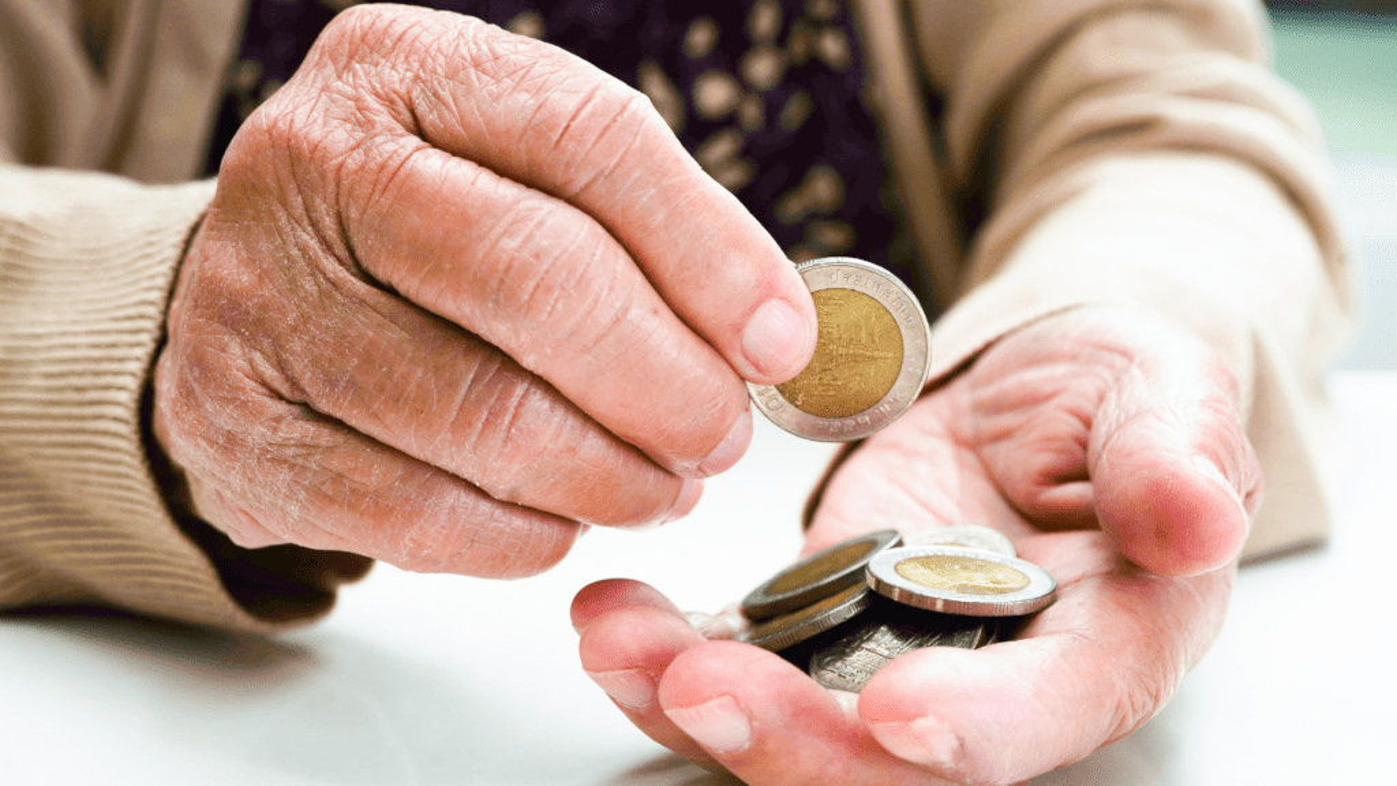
Give me the depth of the silver outer ring of coin at x=912, y=352. [meters]
0.184 meters
Estimate depth: the spot at x=467, y=427. [meters]
0.153 meters
What is the depth value of the spot at x=304, y=355? [meters]
0.156 meters
What's the camera's distance to the bimetallic coin at x=853, y=354? [meters]
0.185 meters
From the camera's point of view, is the stack of coin at x=892, y=601 more than 0.1 meters away?
yes
What is the true 3D distance from the silver outer ring of coin at x=912, y=352 to the stack of coin at x=892, y=601? [meters]
0.038 meters
